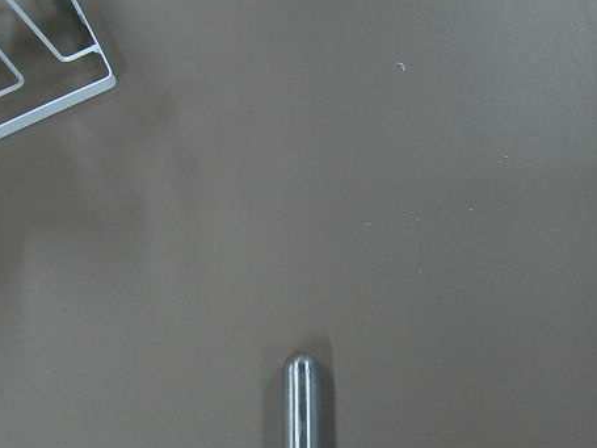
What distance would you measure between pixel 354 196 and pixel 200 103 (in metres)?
0.130

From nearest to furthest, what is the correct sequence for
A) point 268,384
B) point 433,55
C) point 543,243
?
point 268,384, point 543,243, point 433,55

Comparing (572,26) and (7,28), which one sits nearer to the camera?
(7,28)

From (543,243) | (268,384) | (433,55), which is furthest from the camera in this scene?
(433,55)

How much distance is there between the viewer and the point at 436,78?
459 mm

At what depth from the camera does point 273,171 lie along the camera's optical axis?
43.4 centimetres

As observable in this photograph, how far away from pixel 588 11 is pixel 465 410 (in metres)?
0.319

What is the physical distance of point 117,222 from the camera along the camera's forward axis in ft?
1.371

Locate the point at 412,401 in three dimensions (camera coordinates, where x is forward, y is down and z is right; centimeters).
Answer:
(40.1, 11.7, 7.5)

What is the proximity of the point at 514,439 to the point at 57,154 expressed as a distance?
36.6cm

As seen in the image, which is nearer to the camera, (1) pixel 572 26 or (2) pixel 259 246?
(2) pixel 259 246

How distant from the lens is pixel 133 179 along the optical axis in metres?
0.426

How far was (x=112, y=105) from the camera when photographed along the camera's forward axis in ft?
1.437

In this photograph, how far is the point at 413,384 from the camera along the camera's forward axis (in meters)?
0.404

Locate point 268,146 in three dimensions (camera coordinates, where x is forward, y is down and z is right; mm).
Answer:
(438, -55, -22)

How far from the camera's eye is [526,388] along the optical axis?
408 millimetres

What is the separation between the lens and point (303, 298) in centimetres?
41.3

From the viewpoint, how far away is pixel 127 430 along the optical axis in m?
0.385

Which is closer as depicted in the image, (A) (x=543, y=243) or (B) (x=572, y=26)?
(A) (x=543, y=243)

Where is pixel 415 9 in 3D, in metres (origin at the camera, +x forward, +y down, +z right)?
(0.472, -0.163, 0.089)

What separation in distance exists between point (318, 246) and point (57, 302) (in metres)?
0.179

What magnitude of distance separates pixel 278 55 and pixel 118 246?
0.181 m

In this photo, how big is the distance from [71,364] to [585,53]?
1.428 ft
